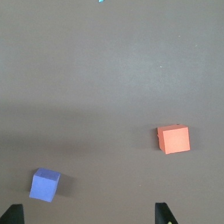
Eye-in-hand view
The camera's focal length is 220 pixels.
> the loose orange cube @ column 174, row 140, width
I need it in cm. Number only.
7.7
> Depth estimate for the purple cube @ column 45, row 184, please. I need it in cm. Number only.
56.8
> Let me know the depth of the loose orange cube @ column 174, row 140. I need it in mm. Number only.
544
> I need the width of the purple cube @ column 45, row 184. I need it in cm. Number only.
6.4
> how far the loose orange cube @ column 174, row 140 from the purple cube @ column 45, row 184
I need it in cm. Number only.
34.3
